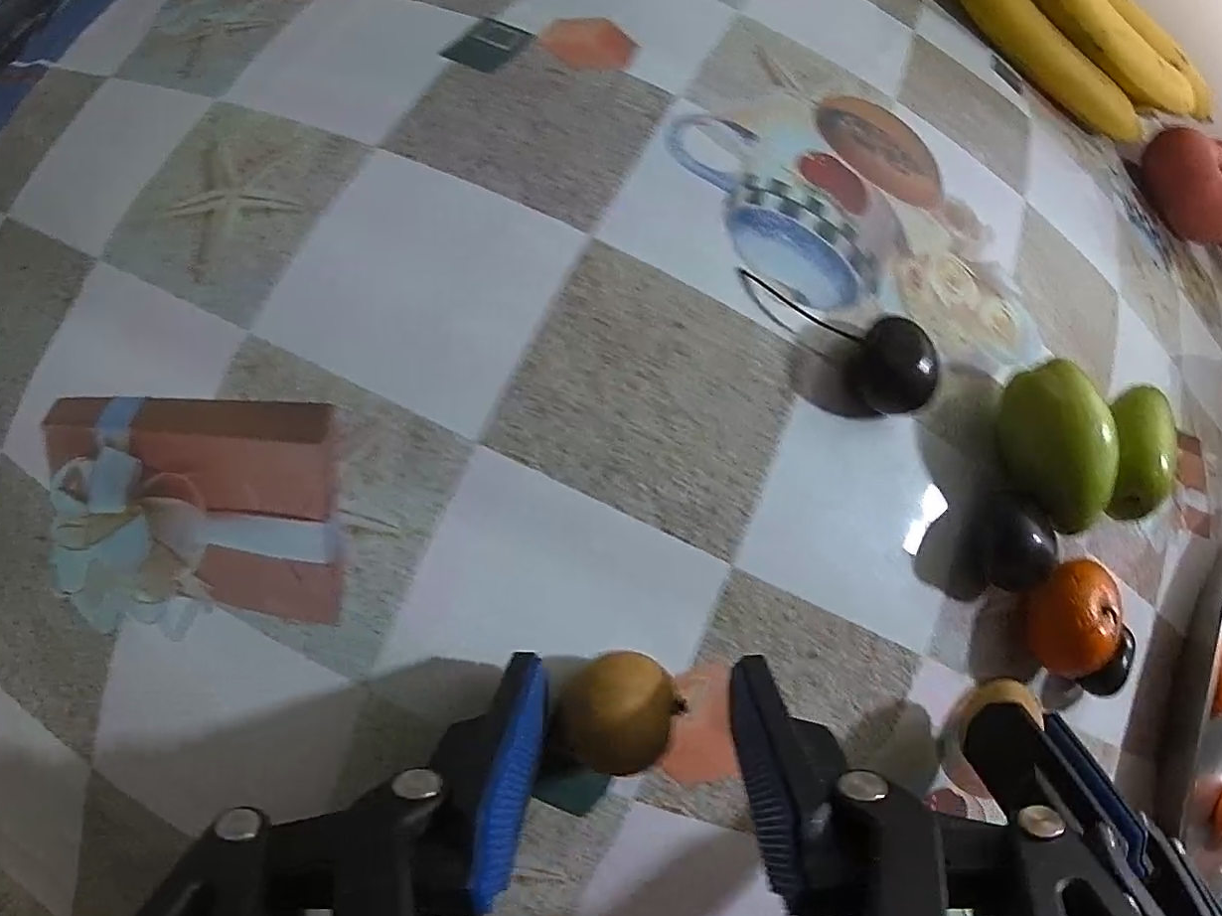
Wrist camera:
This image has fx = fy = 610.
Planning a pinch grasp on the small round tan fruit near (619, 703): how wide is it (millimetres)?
22 mm
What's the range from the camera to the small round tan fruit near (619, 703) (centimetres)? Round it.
11 cm
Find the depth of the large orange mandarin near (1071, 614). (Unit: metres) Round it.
0.14 m
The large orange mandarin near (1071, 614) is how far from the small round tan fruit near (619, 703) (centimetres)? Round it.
14 cm
